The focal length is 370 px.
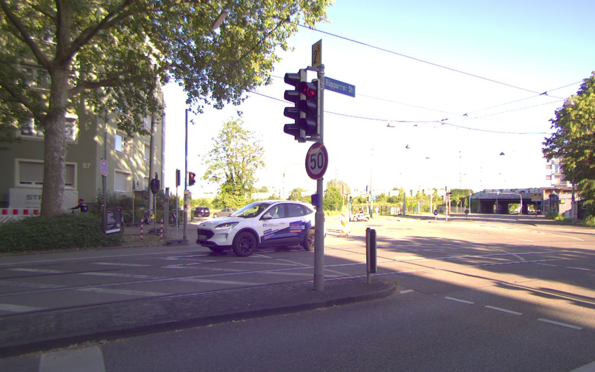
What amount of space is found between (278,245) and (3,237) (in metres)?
8.83

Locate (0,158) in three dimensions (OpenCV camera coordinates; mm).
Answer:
(-17418, -1537, 22018)

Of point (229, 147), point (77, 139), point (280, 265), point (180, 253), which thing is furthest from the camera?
point (229, 147)

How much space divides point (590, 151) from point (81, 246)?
4366 cm

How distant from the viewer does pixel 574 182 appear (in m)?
39.1

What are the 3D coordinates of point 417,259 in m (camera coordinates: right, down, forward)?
(3.24, 1.91, 9.97)

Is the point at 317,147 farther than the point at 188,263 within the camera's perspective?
No

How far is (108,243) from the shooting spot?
44.5 feet

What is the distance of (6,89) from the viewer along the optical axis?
50.7 ft

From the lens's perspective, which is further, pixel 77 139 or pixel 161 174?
pixel 161 174

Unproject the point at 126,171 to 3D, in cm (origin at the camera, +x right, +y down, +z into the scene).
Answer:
(-1388, -107, 3042)

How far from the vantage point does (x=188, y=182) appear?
1657 centimetres

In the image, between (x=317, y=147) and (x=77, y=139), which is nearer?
(x=317, y=147)

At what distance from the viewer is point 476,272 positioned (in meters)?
8.25

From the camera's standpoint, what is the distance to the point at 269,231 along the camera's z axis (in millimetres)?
11469

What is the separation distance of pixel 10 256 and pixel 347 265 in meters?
9.18

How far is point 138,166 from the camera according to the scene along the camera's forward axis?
106 ft

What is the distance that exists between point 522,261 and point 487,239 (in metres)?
7.17

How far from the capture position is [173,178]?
15.1m

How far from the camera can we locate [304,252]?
11.2 m

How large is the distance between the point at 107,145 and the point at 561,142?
1699 inches

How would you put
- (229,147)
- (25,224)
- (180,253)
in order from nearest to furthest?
1. (180,253)
2. (25,224)
3. (229,147)

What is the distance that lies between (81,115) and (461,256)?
2416 cm
